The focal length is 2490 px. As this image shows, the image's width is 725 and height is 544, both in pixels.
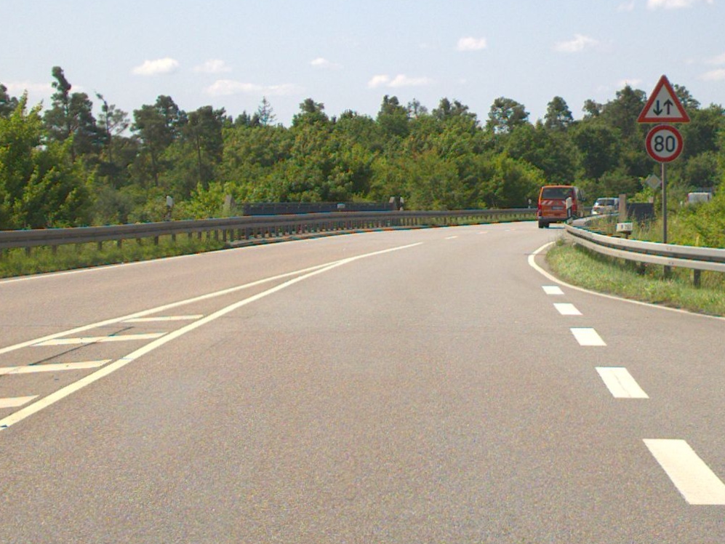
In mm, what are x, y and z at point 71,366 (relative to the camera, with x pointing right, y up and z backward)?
(-2390, -776, -20665)

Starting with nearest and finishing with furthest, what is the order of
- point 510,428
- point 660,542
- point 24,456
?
1. point 660,542
2. point 24,456
3. point 510,428

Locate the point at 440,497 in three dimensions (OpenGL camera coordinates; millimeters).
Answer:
(379, -1089, -12144)

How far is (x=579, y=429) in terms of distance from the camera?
51.1 feet

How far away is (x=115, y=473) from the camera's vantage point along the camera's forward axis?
43.1ft

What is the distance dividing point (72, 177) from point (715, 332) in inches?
1734

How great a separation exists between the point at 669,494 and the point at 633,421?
375cm

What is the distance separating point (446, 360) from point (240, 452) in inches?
300

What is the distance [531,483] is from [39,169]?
188 feet

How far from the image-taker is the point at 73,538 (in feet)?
35.6

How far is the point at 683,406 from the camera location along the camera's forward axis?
17.3 m

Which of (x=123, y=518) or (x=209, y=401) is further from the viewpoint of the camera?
(x=209, y=401)

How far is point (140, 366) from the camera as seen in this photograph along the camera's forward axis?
20.7 meters

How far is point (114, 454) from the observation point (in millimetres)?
14072

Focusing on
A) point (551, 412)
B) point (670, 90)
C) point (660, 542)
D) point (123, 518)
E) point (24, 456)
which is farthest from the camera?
point (670, 90)

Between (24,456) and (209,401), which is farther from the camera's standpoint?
(209,401)

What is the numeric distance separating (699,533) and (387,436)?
14.4 ft

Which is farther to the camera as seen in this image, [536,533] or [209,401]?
[209,401]

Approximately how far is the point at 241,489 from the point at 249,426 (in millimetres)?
3207

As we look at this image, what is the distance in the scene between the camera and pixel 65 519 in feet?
37.1

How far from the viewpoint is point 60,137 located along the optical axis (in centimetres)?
7057

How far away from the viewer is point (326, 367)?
2065cm

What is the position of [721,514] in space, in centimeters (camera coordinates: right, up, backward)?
(166, -111, -1149)
